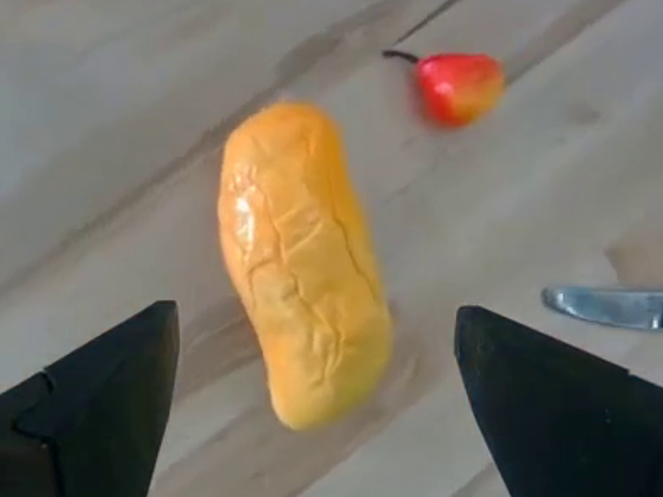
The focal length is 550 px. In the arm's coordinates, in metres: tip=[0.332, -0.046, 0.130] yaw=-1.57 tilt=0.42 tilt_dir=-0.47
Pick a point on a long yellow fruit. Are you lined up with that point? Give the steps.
Long yellow fruit: pixel (302, 267)
Where the gripper would land: (254, 293)
Gap right in the image ~ 0.015 m
Gap up in the image ~ 0.009 m
Image right, in the arm's axes = (cos(yaw), sin(yaw)) = (cos(-1.57), sin(-1.57)) = (0.001, -1.000)
Image up, in the arm's axes = (-sin(yaw), cos(yaw)) = (1.000, 0.001)
Move = gap right * image right + gap up * image up = 0.015 * (0.001, -1.000) + 0.009 * (1.000, 0.001) = (0.009, -0.015) m
Target = tip + move = (0.332, -0.046) + (0.009, -0.015) = (0.341, -0.061) m
Distance to move = sqrt(0.009**2 + (-0.015)**2) = 0.017 m
Lined up (within 0.02 m)? 0.017 < 0.02, so yes
